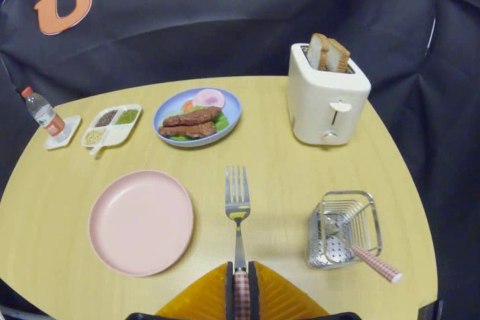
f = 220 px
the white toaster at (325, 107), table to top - 17.9 centimetres
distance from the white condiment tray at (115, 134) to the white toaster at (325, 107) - 47.6 centimetres
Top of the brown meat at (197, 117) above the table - 5.0 centimetres
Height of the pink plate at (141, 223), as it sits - 1.7 centimetres
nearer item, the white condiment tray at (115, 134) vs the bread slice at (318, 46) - the bread slice
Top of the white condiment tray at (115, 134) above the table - 2.6 centimetres
